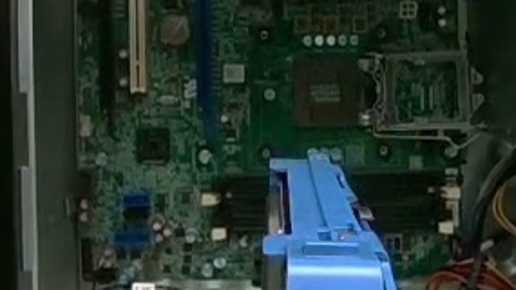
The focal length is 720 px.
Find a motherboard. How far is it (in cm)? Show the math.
Location: (252, 35)
Opposite edges: (79, 91), (472, 86)
Apparent span = √((472 - 79)² + (91 - 86)²) = 393 px
Real span ≈ 24.6 cm
Depth = focal length × real span / apparent span = 720 × 24.6 / 393 = 45.1 cm
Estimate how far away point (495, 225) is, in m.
0.466
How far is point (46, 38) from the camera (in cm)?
39.4
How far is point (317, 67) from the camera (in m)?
0.456
